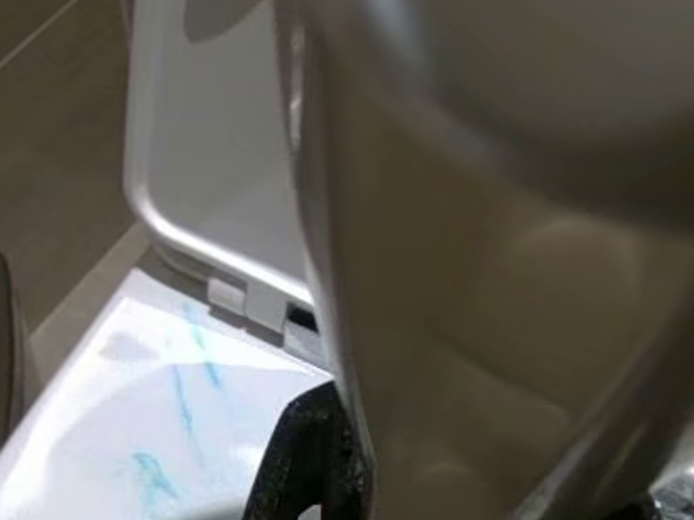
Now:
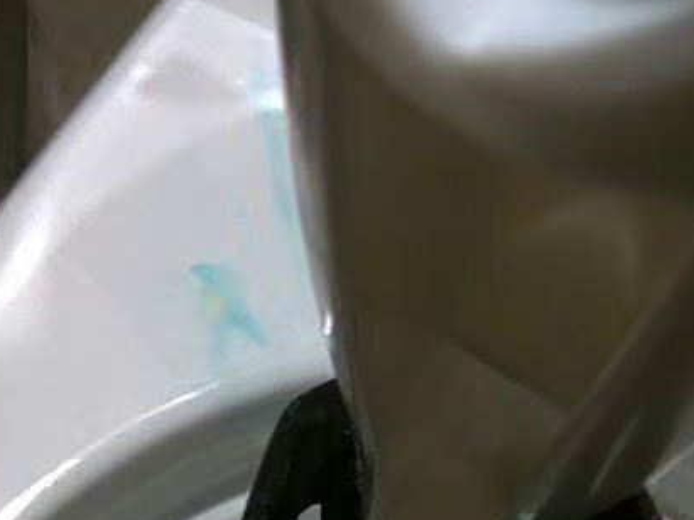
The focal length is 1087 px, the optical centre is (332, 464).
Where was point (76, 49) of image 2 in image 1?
[34, 289]
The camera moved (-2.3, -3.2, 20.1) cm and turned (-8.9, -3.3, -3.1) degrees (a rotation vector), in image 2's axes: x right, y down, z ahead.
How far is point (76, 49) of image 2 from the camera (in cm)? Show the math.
Same point in image 1: (34, 289)
Lens distortion: small
Without the rotation = (34, 289) rotated by (8.9, 3.3, 3.1) degrees = (105, 99)
Disparity in y = 99 - 49 = 50 px
Pixels from centre = 99 - 464 = -365 px
Depth = (focal length * move down - pixels from centre * move ahead) / disparity = (1087 * (-3.2) - (-365) * 20.1) / 50 = (-3478.4 - (-7336.5)) / 50 = 3858.1 / 50 = 77.2 cm
